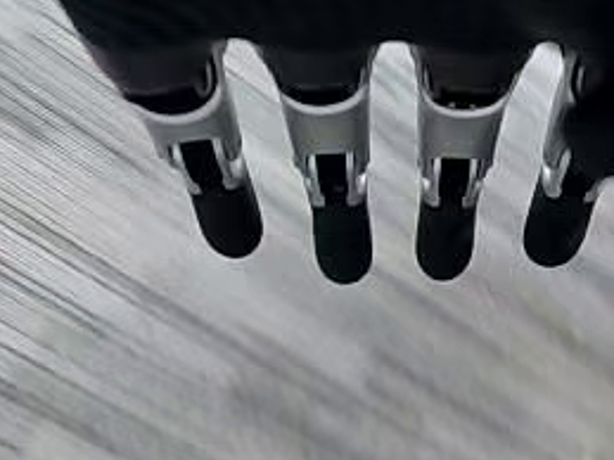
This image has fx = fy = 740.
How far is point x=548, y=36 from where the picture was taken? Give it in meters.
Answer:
0.069 meters.
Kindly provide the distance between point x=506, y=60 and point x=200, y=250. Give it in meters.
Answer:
0.506 meters.
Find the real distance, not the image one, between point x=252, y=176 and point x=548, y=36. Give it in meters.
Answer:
0.575 meters.
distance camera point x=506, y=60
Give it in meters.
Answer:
0.110 meters.
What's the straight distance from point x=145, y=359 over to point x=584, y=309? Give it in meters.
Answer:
0.401 meters.
